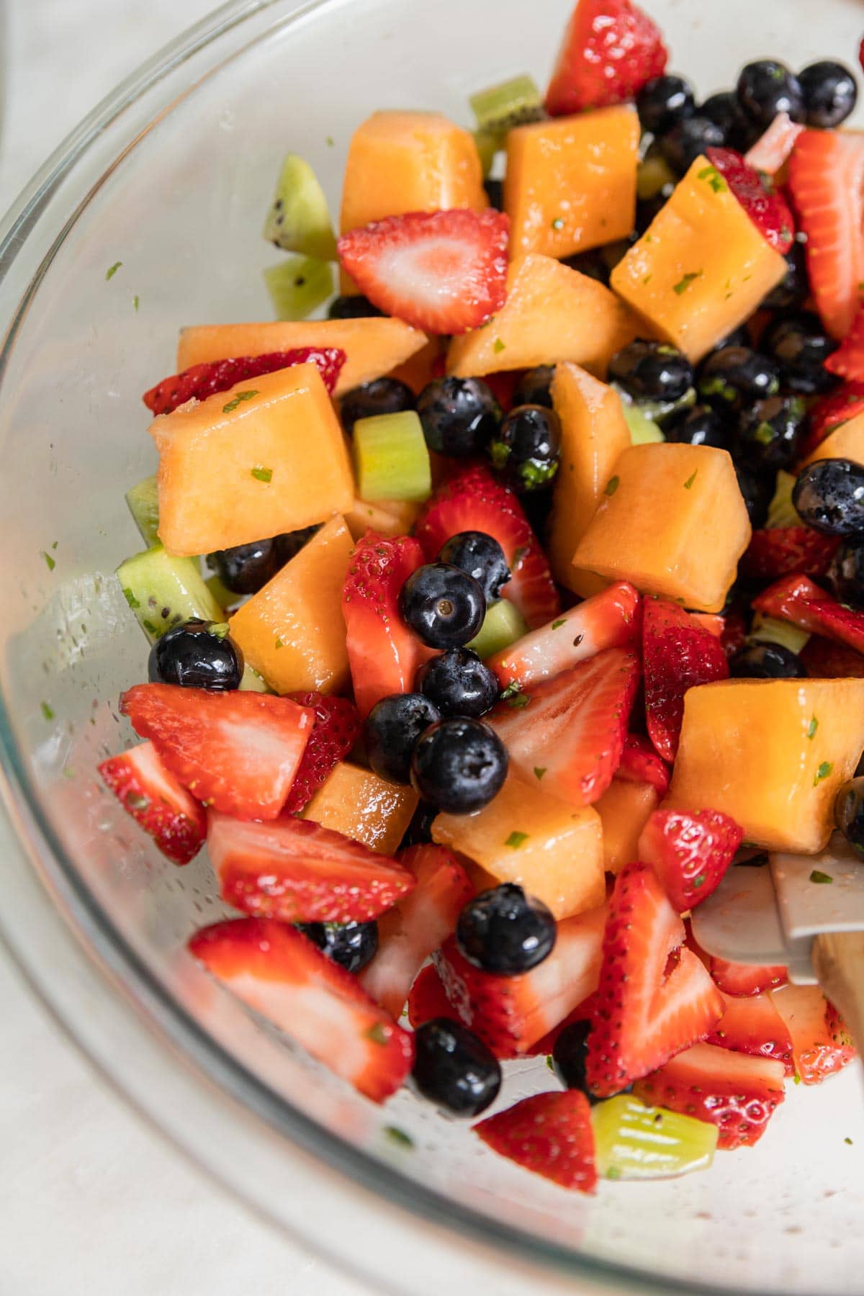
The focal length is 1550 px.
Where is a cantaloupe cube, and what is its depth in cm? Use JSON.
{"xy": [289, 335], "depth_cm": 25.9}
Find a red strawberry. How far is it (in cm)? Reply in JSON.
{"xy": [645, 988], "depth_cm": 21.8}
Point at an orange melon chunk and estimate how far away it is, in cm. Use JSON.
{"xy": [697, 263], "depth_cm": 27.0}
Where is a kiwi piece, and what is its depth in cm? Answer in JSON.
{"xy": [299, 213], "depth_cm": 28.0}
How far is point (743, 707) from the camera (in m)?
0.229
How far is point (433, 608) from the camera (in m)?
0.232
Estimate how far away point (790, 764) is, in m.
0.228
